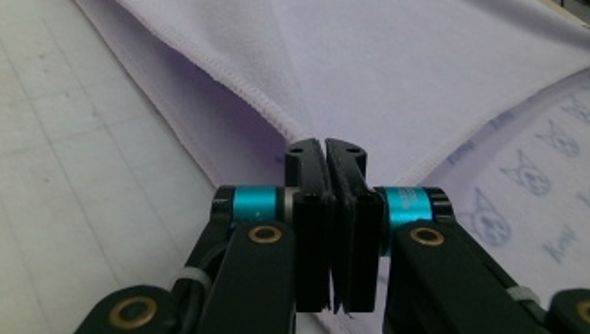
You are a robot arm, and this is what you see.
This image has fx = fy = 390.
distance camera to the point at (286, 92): 6.5 in
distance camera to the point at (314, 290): 3.3 in
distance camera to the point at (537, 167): 8.8 in
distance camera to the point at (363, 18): 10.4 in
